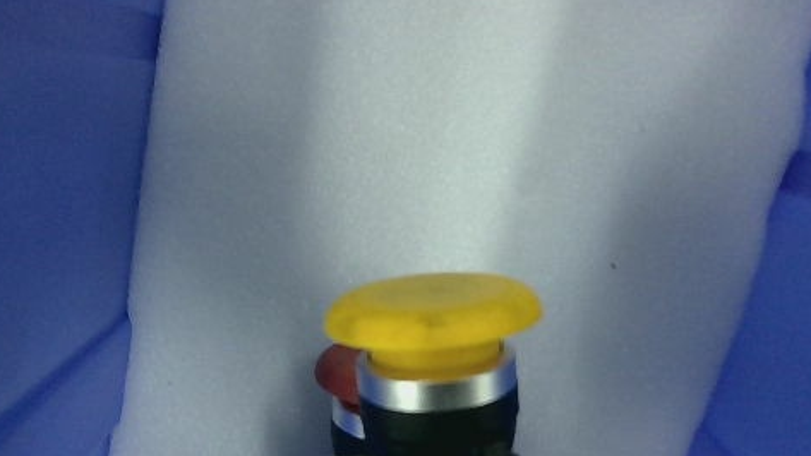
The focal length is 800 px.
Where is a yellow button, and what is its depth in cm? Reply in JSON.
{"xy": [427, 326], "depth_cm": 13.9}
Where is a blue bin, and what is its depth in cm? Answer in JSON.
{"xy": [0, 9], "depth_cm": 12.9}
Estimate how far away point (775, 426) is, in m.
0.20
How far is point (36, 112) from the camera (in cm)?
14.8
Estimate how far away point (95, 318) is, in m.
0.20
